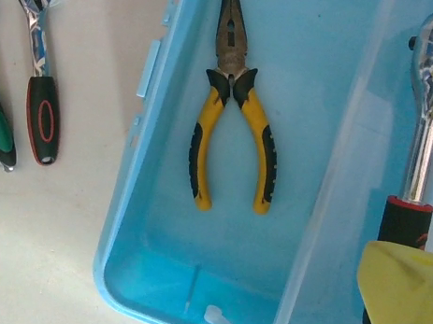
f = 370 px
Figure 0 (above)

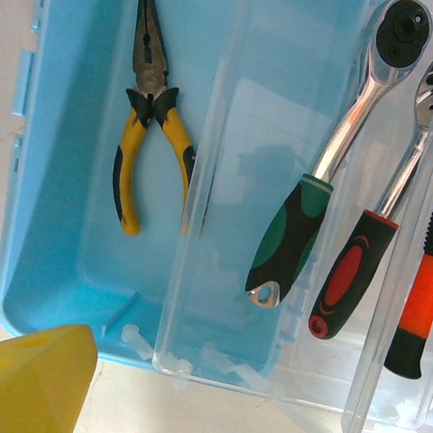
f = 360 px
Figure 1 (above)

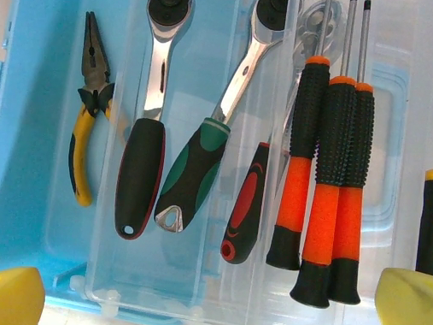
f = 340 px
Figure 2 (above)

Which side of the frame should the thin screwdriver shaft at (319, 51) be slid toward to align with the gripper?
left
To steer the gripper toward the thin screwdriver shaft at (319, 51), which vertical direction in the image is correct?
up
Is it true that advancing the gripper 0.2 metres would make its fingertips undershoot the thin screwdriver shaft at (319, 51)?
no
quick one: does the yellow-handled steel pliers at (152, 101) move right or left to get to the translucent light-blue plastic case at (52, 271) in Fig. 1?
left
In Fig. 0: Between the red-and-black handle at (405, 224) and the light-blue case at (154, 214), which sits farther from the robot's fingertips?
light-blue case
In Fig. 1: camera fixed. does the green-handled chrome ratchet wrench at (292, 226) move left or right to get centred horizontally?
left
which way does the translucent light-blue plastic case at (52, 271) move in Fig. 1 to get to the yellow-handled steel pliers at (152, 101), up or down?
up
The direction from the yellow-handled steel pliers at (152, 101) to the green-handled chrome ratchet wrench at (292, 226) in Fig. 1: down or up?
down
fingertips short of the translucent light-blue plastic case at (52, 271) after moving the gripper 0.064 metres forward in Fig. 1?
yes
